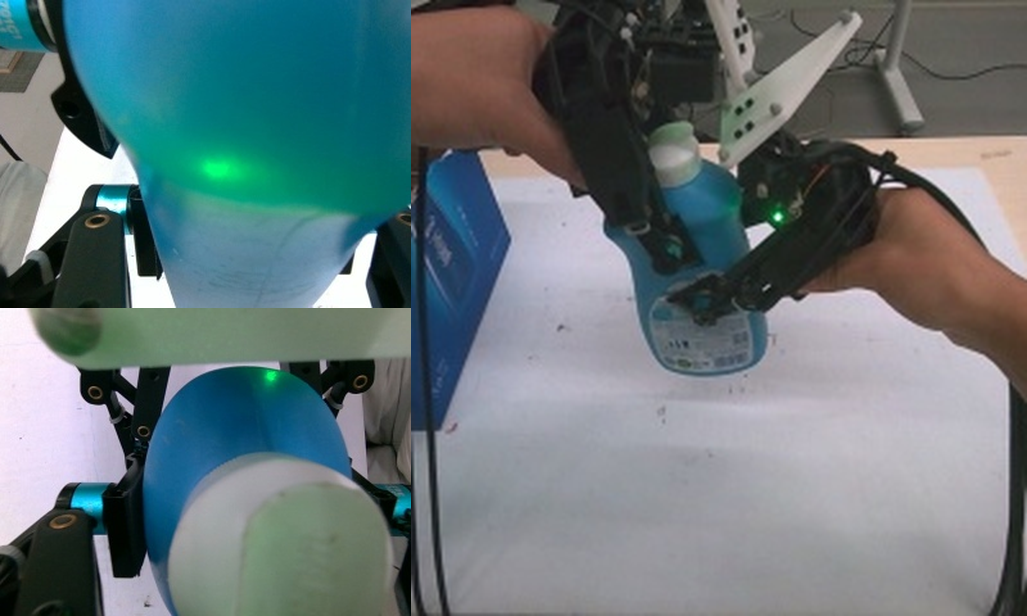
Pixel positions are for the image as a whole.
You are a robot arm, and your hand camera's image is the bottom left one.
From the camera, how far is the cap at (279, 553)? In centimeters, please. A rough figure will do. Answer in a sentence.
Relative to the camera, the cap at (279, 553) sits at a depth of 6 centimeters.

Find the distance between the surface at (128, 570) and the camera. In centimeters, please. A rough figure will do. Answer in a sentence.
Looking through the camera, the surface at (128, 570) is about 8 centimeters away.

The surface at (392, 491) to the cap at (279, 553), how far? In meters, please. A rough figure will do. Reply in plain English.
Straight-line distance, the surface at (392, 491) to the cap at (279, 553): 0.05 meters.

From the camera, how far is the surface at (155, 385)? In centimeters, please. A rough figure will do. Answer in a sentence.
From the lens, the surface at (155, 385) is about 11 centimeters away.

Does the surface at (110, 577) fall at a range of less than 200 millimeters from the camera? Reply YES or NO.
NO

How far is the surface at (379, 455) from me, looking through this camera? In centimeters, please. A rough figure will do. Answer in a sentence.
The depth of the surface at (379, 455) is 47 centimeters.

